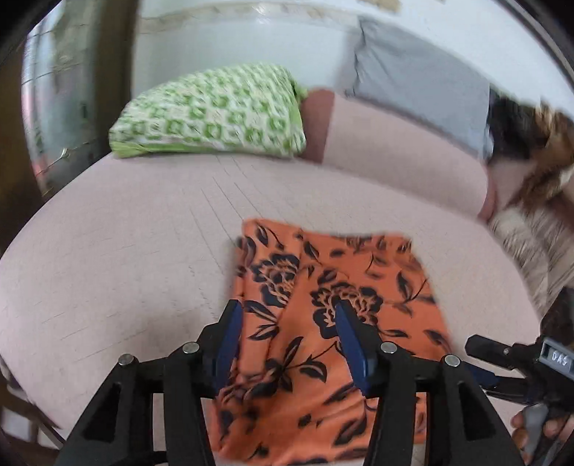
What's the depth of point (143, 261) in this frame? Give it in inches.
Around 10.6 inches
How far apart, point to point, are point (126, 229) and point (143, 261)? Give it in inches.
Around 3.4 inches
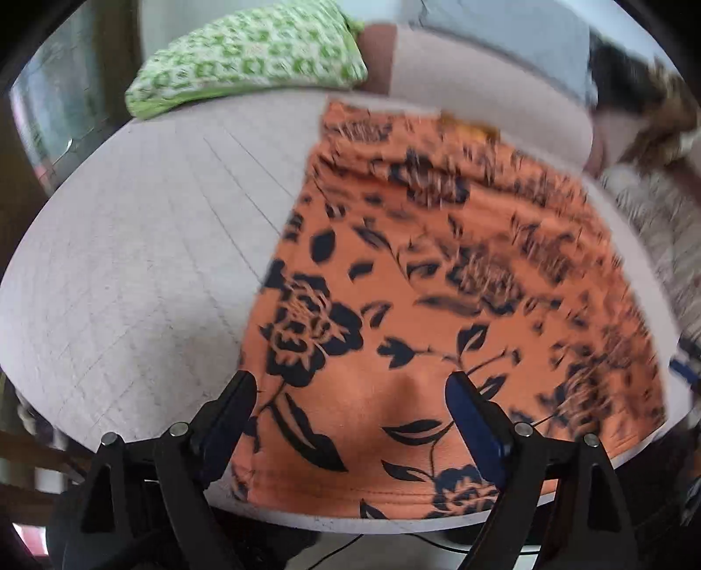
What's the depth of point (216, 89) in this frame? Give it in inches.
Around 14.5 inches
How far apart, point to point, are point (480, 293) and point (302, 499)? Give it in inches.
Around 7.2 inches
